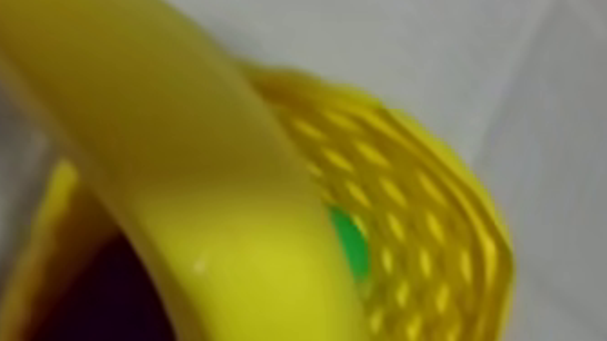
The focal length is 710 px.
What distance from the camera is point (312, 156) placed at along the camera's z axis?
0.975 ft

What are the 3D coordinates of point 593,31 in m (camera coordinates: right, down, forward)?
(0.192, -0.094, 0.435)

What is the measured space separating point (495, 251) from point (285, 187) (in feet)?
0.597

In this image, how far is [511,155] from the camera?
0.396m

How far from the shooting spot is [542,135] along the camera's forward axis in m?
0.409

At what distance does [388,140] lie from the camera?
262mm

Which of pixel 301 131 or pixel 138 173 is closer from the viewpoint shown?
pixel 138 173

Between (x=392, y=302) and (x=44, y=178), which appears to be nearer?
(x=44, y=178)

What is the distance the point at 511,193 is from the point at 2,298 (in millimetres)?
278

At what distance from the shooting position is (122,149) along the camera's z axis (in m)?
0.100

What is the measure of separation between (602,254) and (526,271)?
7.3 centimetres

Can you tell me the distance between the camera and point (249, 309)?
9.9cm

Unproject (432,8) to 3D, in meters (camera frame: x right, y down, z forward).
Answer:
(0.070, -0.089, 0.375)

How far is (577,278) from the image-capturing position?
419 mm

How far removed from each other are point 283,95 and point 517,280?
8.58 inches

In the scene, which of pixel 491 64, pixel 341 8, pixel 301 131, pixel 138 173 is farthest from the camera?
pixel 491 64

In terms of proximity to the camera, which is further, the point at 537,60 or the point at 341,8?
the point at 537,60

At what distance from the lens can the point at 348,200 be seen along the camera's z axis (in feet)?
1.013

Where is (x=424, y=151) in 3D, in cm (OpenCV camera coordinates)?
(4.4, -0.7, 25.7)

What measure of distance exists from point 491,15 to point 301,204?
32.4 centimetres

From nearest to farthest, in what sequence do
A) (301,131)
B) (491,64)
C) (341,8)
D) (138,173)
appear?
(138,173) < (301,131) < (341,8) < (491,64)

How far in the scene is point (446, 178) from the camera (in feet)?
0.856

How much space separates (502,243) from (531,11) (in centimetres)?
20.5
